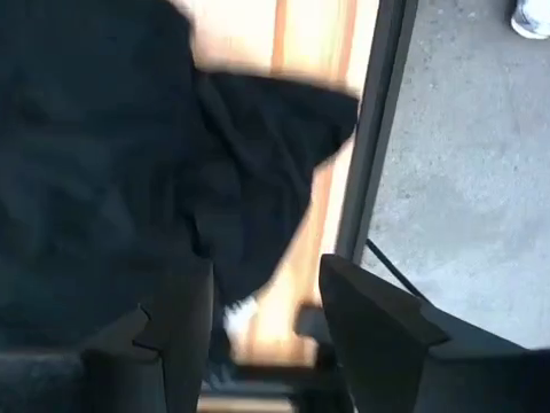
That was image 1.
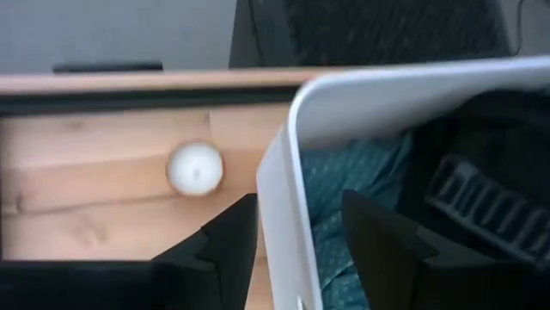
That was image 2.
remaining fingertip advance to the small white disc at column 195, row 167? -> 16.5 centimetres
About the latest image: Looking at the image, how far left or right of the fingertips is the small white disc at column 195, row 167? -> 9.4 centimetres left
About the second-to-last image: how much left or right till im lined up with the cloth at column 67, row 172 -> 11.1 centimetres left
